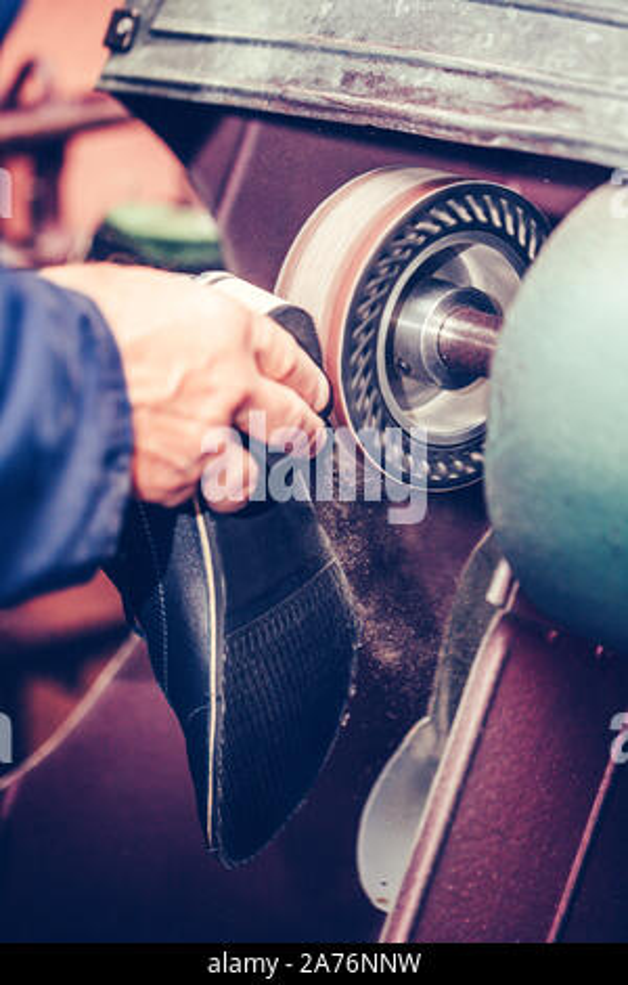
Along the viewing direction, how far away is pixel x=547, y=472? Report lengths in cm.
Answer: Somewhere near 54.6 cm.
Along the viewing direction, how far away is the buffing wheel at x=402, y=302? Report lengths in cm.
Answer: Somewhere near 67.9 cm.
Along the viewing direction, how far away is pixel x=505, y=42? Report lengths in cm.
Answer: Somewhere near 60.0 cm.
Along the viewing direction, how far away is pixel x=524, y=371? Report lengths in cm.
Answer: Somewhere near 54.7 cm.
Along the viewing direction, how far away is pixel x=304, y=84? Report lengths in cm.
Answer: Somewhere near 63.7 cm.
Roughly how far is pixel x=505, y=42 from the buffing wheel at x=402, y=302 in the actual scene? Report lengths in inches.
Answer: About 5.5 in, straight-line.
